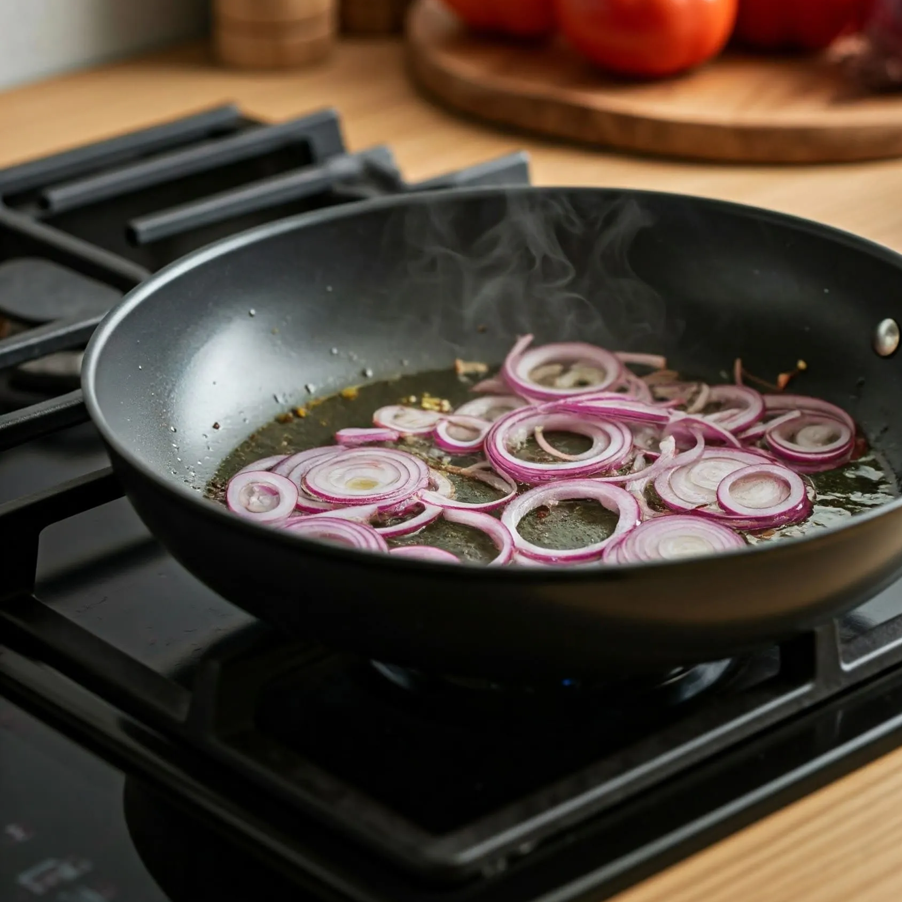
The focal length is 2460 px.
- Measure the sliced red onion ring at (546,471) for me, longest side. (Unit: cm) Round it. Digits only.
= 5
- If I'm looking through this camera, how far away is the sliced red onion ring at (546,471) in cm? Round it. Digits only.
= 84
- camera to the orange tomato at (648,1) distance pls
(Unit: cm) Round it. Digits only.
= 112
